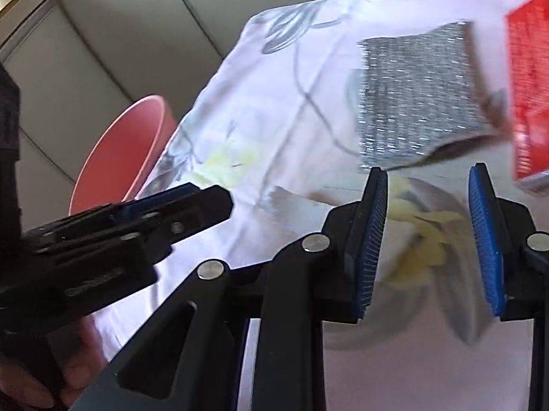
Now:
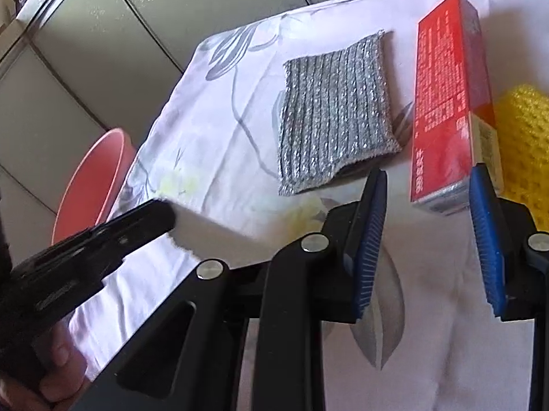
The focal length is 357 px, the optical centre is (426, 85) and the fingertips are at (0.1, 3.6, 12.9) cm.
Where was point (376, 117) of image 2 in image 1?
[467, 101]
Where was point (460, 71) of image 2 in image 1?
out of view
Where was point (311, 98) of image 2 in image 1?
[393, 78]
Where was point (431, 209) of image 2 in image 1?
[530, 189]
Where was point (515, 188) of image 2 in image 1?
out of view
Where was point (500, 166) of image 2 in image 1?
out of view
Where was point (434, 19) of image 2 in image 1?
[526, 13]
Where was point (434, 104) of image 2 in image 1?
[534, 92]
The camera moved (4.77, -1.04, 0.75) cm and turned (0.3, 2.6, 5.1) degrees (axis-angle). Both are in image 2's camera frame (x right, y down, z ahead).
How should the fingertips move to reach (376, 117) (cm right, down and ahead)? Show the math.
Match in image 1: (467, 101)
Lens distortion: small
With the camera's turn undone = (467, 101) rotated by (-0.3, -2.6, -5.1) degrees = (452, 100)
Disparity in x = 452 - 376 = 76 px
Pixels from centre = 452 - 426 = 26 px
Depth = (focal length * move right - pixels from centre * move ahead) / disparity = (357 * 4.77 - 26 * 0.75) / 76 = (1702.89 - 19.5) / 76 = 1683.39 / 76 = 22.1 cm
Right of the camera = (x - centre x) * depth / focal length = (376 - 426) * 22.1 / 357 = -3.1 cm
Down from the camera = (y - centre y) * depth / focal length = (117 - 85) * 22.1 / 357 = 2.0 cm
Offset = (right, down, depth) - fingertips = (-3.1, 2.0, 22.1) - (0.1, 3.6, 12.9) = (-3.2, -1.6, 9.2) cm
Between the fingers? no
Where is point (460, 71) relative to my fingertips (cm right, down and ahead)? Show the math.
Match in image 1: out of view, so can't triangulate
Depth by eye: about 18.3 cm
Right of the camera = (x - centre x) * depth / focal length = (460 - 426) * 18.3 / 357 = 1.7 cm
Down from the camera = (y - centre y) * depth / focal length = (71 - 85) * 18.3 / 357 = -0.7 cm
Offset = (right, down, depth) - fingertips = (1.7, -0.7, 18.3) - (0.1, 3.6, 12.9) = (1.6, -4.3, 5.4) cm
Between the fingers? no
